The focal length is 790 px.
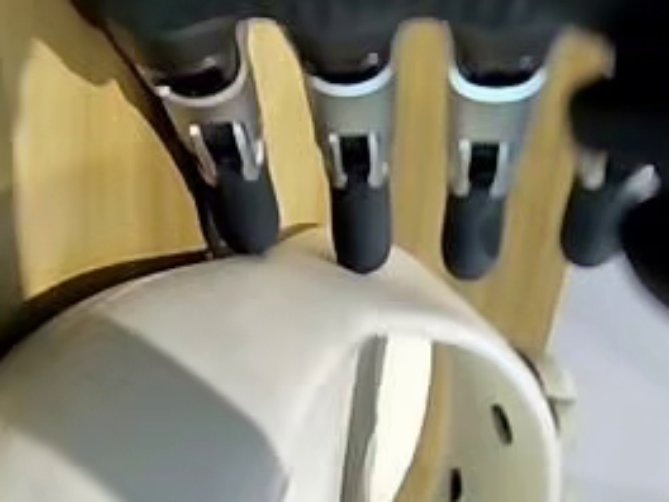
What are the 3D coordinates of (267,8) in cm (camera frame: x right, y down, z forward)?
(-0.6, -2.3, 8.5)

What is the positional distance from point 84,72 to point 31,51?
1.0cm

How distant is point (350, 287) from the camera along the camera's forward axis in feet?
0.482

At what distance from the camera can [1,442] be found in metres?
0.111

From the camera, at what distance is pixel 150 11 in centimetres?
8.9

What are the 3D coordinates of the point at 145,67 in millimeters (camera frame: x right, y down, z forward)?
(-24, -23, 115)

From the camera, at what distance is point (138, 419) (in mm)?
112

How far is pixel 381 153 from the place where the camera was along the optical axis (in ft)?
0.479

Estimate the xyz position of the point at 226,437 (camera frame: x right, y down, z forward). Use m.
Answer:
(-0.015, 0.026, 0.110)

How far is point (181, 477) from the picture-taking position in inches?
4.16

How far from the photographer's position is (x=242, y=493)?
0.104 m

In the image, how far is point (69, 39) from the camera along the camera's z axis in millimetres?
132

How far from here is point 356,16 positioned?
80 mm
